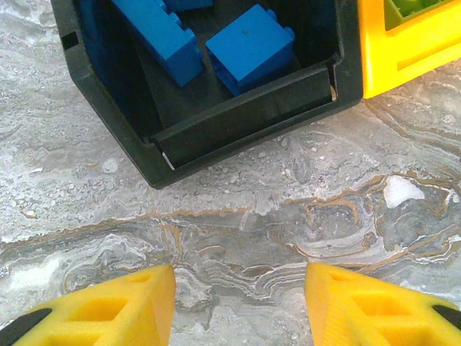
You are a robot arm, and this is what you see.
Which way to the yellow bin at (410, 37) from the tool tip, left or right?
right
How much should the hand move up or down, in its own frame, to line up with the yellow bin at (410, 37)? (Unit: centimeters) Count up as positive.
7.3
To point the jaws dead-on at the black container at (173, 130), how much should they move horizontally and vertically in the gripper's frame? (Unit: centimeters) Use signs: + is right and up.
[-3.1, 3.1]
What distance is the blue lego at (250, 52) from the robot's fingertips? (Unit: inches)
4.6
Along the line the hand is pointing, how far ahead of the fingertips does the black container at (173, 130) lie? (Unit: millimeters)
64
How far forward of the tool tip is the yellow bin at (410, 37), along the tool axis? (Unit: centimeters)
7.9
